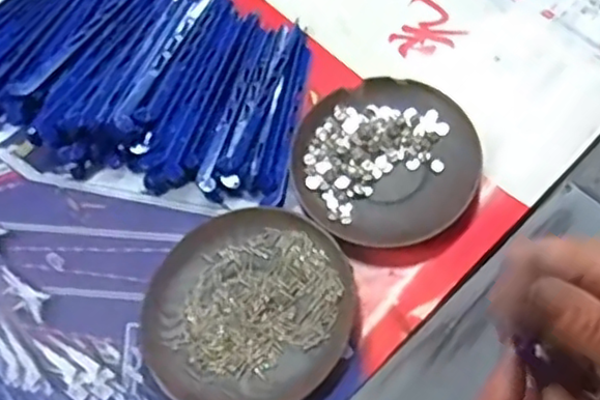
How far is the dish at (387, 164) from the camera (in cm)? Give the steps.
Opposite edges: (291, 160), (483, 160)
Real size: about 12.0 cm
Size in the image = 483 - 291 = 192 px
Focal length: about 680 px
Distance from the camera = focal length * real size / size in the image = 680 * 12.0 / 192 = 42.5 cm
